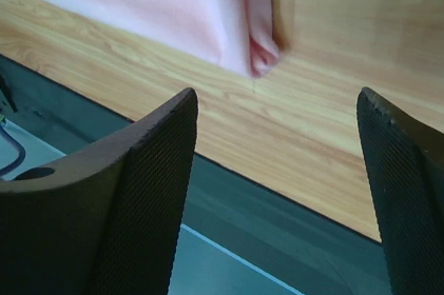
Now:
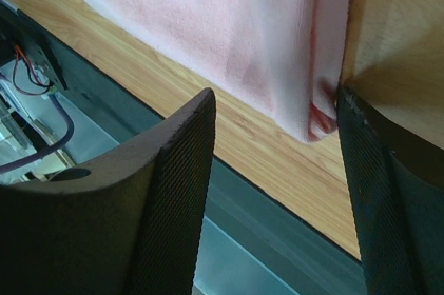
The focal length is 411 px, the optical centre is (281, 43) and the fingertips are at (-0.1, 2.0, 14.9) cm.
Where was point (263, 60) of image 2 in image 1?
[207, 13]
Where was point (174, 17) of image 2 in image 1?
out of view
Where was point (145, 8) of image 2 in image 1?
out of view
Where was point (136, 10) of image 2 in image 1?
out of view
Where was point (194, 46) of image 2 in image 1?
[148, 12]
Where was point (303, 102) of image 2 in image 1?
[244, 41]
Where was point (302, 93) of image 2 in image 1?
[240, 29]
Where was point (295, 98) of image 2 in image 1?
[237, 38]
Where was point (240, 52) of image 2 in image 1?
[188, 9]
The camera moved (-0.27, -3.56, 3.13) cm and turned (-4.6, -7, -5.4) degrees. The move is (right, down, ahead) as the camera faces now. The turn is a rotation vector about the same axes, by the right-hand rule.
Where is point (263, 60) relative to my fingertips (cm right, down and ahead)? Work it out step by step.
Match in image 1: (207, 13)
Lens distortion: small
With the camera's turn undone = (207, 13) rotated by (4.6, 7, 5.4) degrees = (262, -24)
Shift in y = -24 - 60 = -84 px
Pixels from centre = -24 - 43 = -67 px
Depth = (focal length × move down - pixels from centre × move ahead) / shift = (411 × (-3.56) - (-67) × 3.13) / (-84) = (-1463.16 - (-209.71)) / (-84) = -1253.45 / (-84) = 14.9 cm
Right of the camera = (x - centre x) × depth / focal length = (263 - 281) × 14.9 / 411 = -0.7 cm
Down from the camera = (y - centre y) × depth / focal length = (60 - 43) × 14.9 / 411 = 0.6 cm
Offset = (right, down, depth) - fingertips = (-0.7, 0.6, 14.9) - (-0.1, 2.0, 14.9) = (-0.6, -1.4, 0.0) cm
If I closed now, would that point be between the fingertips? maybe
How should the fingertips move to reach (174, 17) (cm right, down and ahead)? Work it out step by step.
Match in image 1: out of view, so can't triangulate
Depth by eye ≈ 16.5 cm
Right of the camera = (x - centre x) × depth / focal length = (174 - 281) × 16.5 / 411 = -4.3 cm
Down from the camera = (y - centre y) × depth / focal length = (17 - 43) × 16.5 / 411 = -1.0 cm
Offset = (right, down, depth) - fingertips = (-4.3, -1.0, 16.5) - (-0.1, 2.0, 14.9) = (-4.2, -3.0, 1.6) cm
If I closed now, would that point be between the fingertips? no
